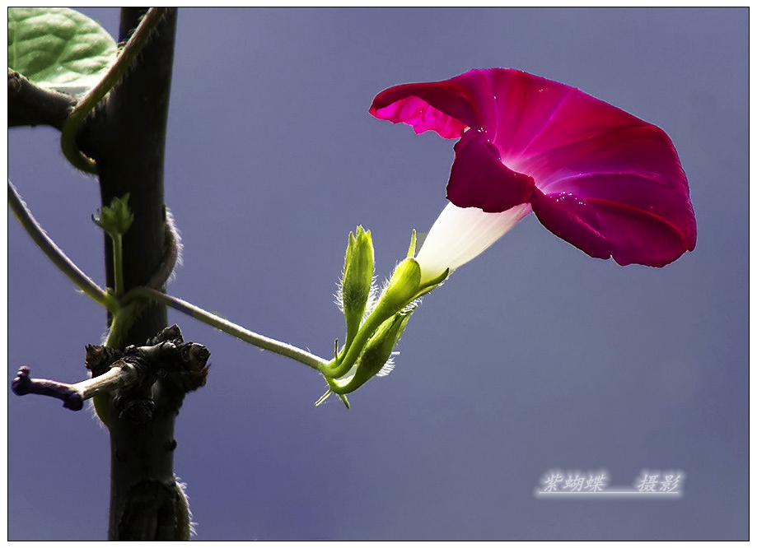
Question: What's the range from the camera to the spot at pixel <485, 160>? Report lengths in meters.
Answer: 0.204 meters

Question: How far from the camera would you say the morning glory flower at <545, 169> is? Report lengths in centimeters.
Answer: 22.9 centimeters

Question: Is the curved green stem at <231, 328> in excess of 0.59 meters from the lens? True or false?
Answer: False

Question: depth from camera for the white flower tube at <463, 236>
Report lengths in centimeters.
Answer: 23.3 centimeters

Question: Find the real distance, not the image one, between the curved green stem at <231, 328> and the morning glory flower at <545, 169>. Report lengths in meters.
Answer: 0.076 meters

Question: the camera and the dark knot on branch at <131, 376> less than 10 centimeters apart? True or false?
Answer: False

